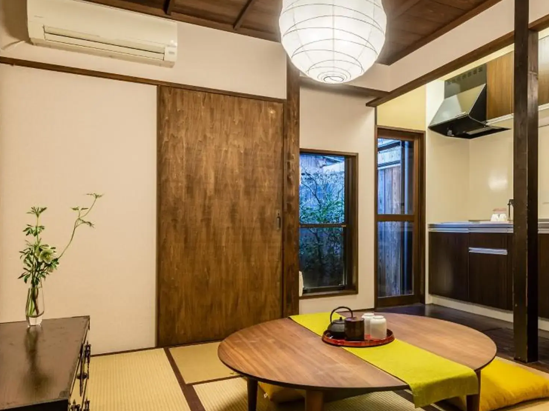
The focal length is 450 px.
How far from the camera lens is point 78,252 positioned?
378cm

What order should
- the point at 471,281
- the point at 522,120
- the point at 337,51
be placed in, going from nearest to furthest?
the point at 337,51 < the point at 522,120 < the point at 471,281

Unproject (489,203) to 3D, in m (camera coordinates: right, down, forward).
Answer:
(2.68, -0.03, 5.21)

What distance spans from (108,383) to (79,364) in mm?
1554

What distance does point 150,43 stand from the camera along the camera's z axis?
3858mm

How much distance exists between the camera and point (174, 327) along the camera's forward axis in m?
3.94

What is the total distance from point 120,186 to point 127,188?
0.15 ft

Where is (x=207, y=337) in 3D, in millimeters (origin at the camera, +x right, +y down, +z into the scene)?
(-530, 1152, 4024)

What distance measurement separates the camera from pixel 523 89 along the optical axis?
2951mm

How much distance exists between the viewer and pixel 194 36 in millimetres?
4158

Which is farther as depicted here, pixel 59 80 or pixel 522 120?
pixel 59 80

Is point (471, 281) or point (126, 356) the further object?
point (471, 281)

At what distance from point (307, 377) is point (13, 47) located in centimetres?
334

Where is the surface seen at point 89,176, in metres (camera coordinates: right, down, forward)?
(-1.35, -0.21, 3.84)

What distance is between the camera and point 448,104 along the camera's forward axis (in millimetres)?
5152

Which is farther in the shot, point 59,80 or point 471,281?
point 471,281

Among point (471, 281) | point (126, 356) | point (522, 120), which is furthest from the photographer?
point (471, 281)

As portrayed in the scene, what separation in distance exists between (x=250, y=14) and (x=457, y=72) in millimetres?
2867

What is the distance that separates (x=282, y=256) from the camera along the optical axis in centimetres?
429

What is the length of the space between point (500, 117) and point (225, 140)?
2978mm

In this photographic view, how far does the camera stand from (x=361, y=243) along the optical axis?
15.9 feet

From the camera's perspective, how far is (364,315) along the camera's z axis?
7.17 ft

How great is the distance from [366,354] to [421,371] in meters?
0.31
